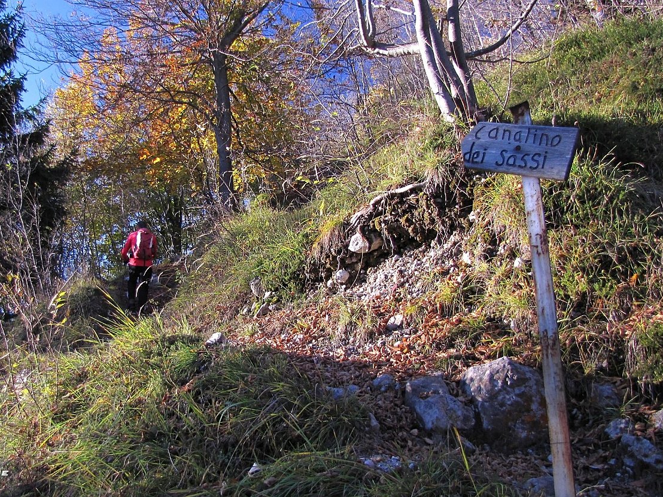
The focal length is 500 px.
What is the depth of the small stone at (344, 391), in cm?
356.0
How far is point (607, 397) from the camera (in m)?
3.201
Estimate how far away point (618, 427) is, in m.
3.016
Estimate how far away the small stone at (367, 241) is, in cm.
527.3
